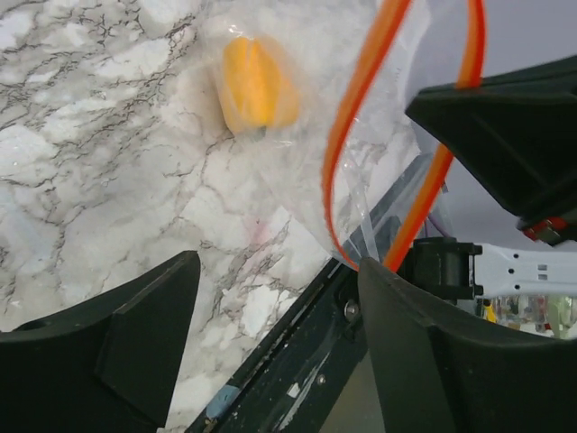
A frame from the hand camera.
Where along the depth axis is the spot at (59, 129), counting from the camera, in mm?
Around 254mm.

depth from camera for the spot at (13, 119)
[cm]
Around 23.5cm.

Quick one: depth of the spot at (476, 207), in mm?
Around 703mm.

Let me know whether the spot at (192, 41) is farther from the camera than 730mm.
No.

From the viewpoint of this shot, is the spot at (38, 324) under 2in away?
No.

